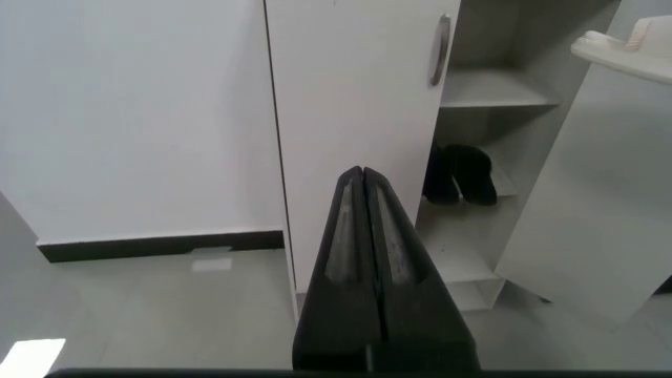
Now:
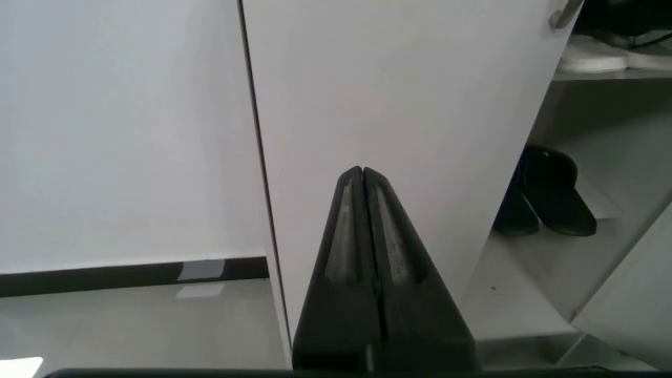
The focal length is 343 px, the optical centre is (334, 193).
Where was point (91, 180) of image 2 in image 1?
[147, 170]
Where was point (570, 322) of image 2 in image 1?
[493, 271]
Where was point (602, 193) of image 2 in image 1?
[510, 178]
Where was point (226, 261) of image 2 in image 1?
[245, 234]
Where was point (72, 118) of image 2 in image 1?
[139, 126]
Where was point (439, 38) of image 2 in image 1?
[375, 86]
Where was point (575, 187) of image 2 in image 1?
[490, 174]
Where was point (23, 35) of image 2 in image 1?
[114, 72]
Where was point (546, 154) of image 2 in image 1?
[476, 151]
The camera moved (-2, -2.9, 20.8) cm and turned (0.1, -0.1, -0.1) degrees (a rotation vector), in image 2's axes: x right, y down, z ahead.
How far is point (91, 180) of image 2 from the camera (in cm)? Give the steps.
Match in image 1: (147, 170)
Lens distortion: small
Corrected for the turn = (147, 170) rotated by (-0.1, 0.1, 0.1) degrees = (148, 170)
Disparity in x = 148 - 91 = 57 px
Pixels from centre = 148 - 334 = -186 px
Depth = (focal length * move right - pixels from centre * move ahead) / disparity = (343 * (-2) - (-186) * 20.8) / 57 = (-686 - (-3868.8)) / 57 = 3182.8 / 57 = 55.8 cm
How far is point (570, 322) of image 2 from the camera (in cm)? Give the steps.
Match in image 1: (493, 271)
Lens distortion: small
Corrected for the turn = (493, 271) rotated by (-0.1, 0.1, 0.1) degrees = (494, 272)
Disparity in x = 494 - 570 = -76 px
Pixels from centre = 494 - 334 = 160 px
Depth = (focal length * move right - pixels from centre * move ahead) / disparity = (343 * (-2) - 160 * 20.8) / (-76) = (-686 - 3328) / (-76) = -4014 / (-76) = 52.8 cm
